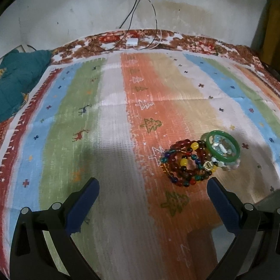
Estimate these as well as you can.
sensor-to-point at (58, 175) distance: 8in
sensor-to-striped cloth at (112, 129) distance: 10in
viewer distance to the point at (239, 63): 25in
distance between the point at (45, 144) and the striped cloth at (112, 129): 6in
line length the point at (102, 221) to the point at (239, 63): 44in
viewer distance to the point at (207, 150): 8in
the point at (102, 221) depth: 6in
